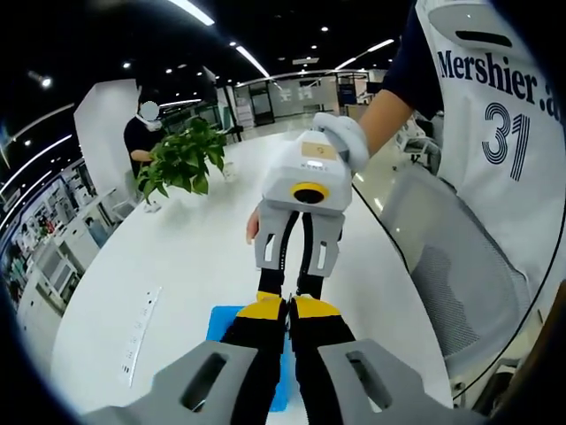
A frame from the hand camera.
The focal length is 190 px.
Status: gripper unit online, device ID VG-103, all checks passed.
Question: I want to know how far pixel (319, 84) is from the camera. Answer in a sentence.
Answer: Pixel (319, 84) sits about 523.6 cm away.

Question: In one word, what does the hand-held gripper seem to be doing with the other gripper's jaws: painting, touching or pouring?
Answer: Touching

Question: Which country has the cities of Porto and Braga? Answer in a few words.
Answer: It is Portugal

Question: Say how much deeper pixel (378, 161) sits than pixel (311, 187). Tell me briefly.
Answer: About 280.1 cm.

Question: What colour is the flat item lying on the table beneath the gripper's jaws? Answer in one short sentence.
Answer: The flat item is blue.

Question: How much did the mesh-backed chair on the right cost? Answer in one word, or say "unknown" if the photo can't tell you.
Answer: Unknown

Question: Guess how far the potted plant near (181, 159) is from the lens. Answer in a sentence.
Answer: The potted plant near (181, 159) sits about 51.7 cm away.

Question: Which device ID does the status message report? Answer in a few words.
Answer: Device ID VG-103

